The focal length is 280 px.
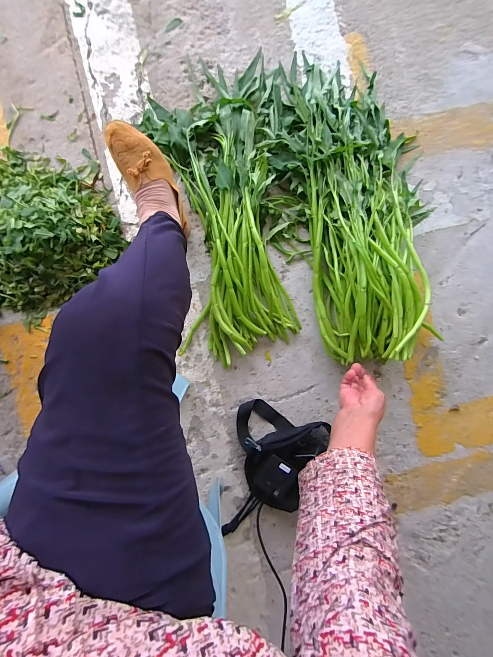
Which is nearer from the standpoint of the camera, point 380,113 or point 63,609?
point 63,609

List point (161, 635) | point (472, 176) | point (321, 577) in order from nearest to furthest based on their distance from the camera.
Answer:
point (161, 635)
point (321, 577)
point (472, 176)

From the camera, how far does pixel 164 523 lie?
0.791ft

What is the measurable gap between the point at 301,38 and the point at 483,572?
1.352m

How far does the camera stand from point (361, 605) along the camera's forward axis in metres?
0.207

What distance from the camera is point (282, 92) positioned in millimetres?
632

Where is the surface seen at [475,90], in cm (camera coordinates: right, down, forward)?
(54.4, -56.8, 66.8)

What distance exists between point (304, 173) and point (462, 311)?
50.8cm

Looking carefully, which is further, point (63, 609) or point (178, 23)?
point (178, 23)

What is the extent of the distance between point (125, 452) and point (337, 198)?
58.6cm

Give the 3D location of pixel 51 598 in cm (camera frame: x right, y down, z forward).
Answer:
(-13.3, 18.4, 19.1)

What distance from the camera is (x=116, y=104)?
0.615 metres

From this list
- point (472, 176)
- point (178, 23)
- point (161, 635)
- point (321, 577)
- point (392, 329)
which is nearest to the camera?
point (161, 635)

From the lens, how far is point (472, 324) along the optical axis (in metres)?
0.689

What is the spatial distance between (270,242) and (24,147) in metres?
0.569

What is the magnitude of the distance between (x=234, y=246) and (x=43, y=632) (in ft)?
1.871

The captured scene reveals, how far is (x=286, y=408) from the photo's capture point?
67.0cm

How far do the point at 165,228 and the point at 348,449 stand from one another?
0.419 metres

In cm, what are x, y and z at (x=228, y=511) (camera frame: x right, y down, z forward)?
(-4.2, 43.5, 66.7)

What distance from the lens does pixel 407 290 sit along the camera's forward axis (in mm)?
538

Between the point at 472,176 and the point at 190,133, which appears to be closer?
the point at 190,133

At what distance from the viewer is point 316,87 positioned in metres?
0.629

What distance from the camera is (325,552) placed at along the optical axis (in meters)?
0.268
